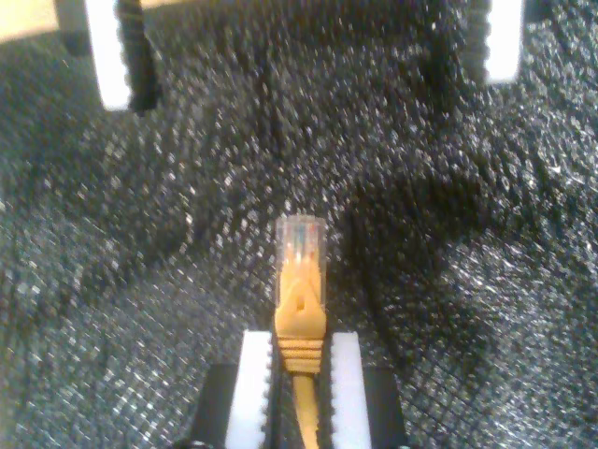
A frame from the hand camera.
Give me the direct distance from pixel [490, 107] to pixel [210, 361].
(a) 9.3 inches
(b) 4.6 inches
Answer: a
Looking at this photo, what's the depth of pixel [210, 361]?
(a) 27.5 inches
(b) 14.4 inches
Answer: b
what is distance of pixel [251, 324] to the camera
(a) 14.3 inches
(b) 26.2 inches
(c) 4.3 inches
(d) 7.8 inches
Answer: a
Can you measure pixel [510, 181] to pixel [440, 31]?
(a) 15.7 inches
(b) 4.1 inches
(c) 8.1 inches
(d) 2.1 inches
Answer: b
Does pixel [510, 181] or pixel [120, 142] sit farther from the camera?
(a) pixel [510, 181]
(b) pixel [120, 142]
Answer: b
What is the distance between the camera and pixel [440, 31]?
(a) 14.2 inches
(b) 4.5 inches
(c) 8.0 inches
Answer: a
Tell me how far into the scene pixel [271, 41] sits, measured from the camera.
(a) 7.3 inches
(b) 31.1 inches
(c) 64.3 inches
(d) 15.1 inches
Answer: d
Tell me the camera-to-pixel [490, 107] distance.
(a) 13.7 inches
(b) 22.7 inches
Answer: a
